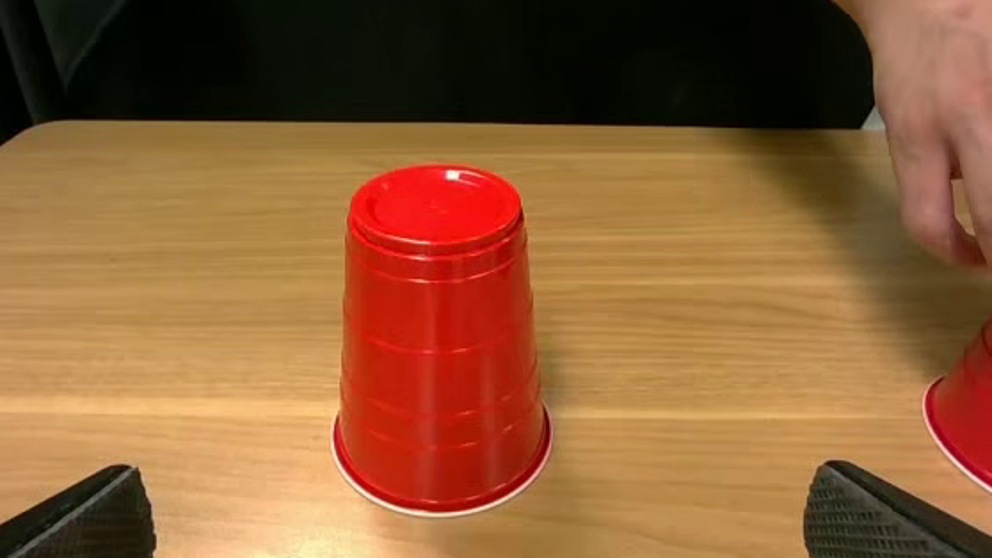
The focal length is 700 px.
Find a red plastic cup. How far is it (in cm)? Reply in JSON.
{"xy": [443, 434], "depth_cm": 26.6}
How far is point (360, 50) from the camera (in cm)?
64.6
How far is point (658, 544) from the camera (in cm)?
26.1
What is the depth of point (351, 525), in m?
0.267
